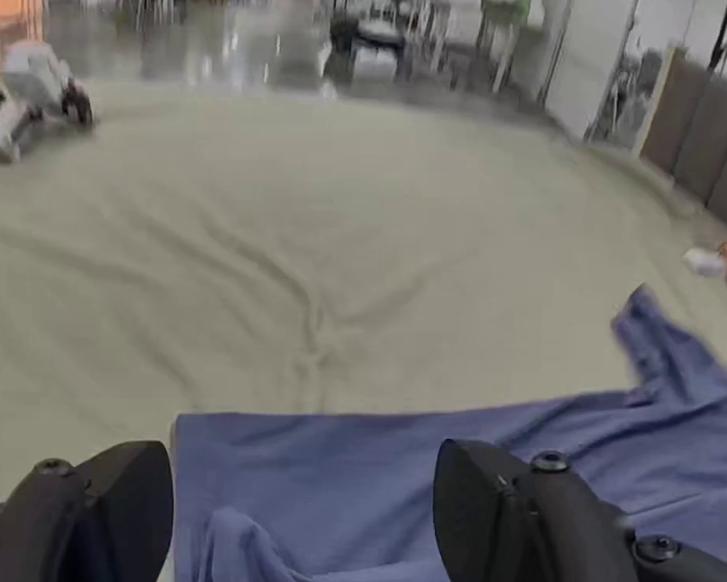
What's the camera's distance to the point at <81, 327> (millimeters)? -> 338
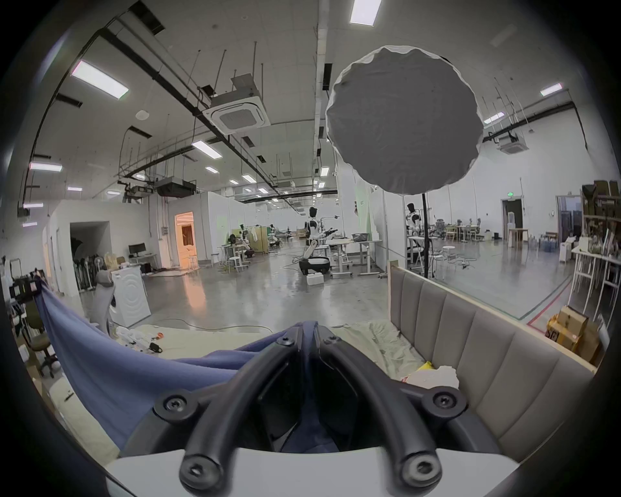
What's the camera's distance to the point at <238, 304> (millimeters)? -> 2786
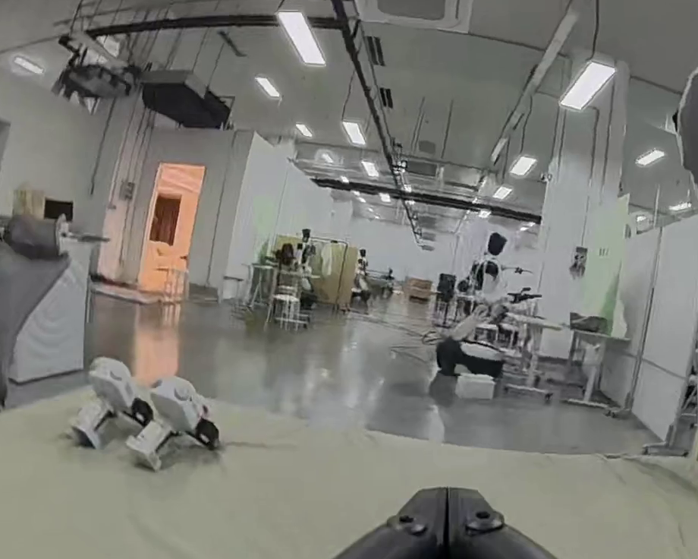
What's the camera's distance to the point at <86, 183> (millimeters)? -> 6877
